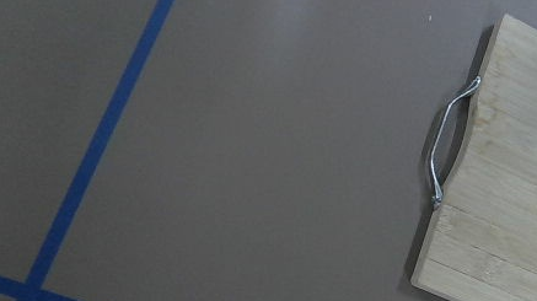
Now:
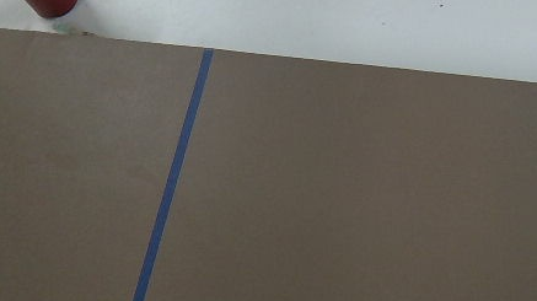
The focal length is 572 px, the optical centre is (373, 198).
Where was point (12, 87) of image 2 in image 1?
out of view
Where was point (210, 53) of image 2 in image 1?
out of view
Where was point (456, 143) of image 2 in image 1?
out of view
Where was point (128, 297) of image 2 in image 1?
out of view
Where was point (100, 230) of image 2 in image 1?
out of view
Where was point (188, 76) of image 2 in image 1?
out of view
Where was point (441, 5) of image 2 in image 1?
out of view
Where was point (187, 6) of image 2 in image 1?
out of view
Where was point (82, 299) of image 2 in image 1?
out of view
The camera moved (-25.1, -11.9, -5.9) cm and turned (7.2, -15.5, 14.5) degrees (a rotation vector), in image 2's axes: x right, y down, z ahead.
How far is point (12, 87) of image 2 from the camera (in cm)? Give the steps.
Same point in image 1: out of view, so can't triangulate
Estimated depth: about 61.2 cm
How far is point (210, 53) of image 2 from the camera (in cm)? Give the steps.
Same point in image 1: out of view, so can't triangulate
Estimated depth: about 61.2 cm
